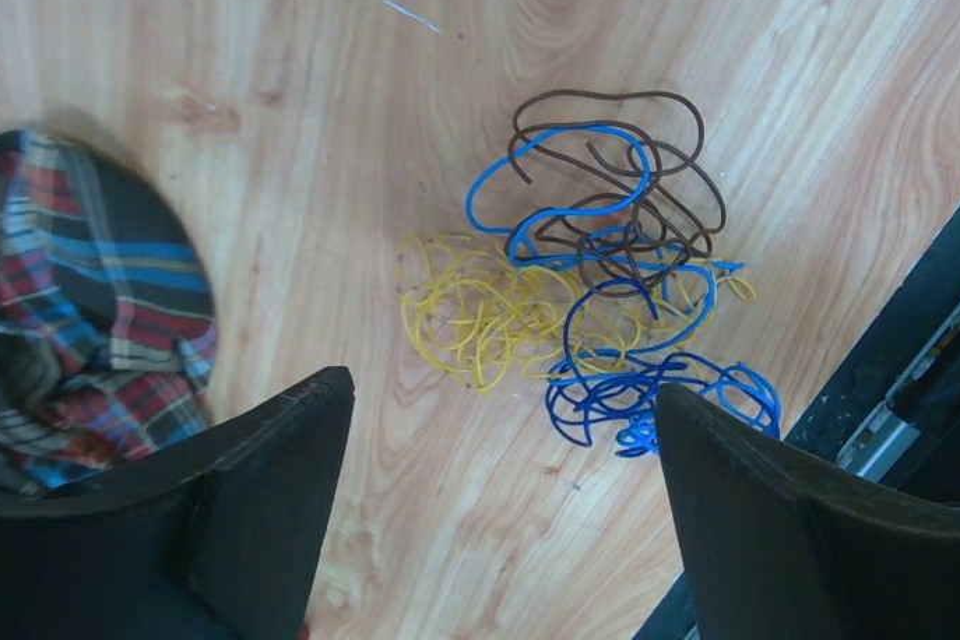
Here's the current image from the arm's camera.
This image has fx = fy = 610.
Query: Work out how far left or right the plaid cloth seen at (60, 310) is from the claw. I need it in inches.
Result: 7.9 inches to the left
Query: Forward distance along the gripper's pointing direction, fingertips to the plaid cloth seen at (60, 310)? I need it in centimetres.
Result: ~8.7 centimetres
